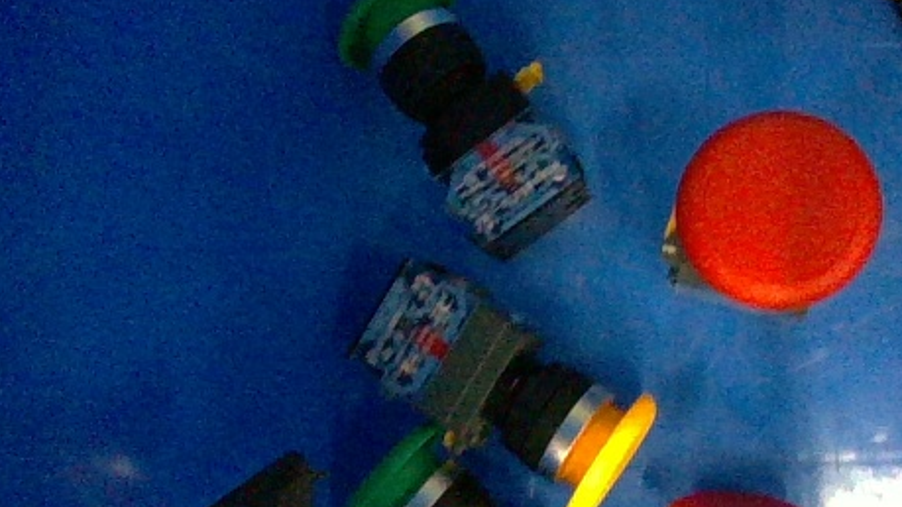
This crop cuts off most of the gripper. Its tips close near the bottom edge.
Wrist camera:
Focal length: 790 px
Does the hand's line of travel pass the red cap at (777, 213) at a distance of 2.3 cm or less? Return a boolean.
False
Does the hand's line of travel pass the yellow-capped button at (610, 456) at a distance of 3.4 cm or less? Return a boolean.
False
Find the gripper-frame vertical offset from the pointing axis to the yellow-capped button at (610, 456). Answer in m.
down: 0.052
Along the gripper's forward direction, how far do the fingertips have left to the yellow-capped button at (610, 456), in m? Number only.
0.067
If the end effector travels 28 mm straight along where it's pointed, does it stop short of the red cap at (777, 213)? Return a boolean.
True
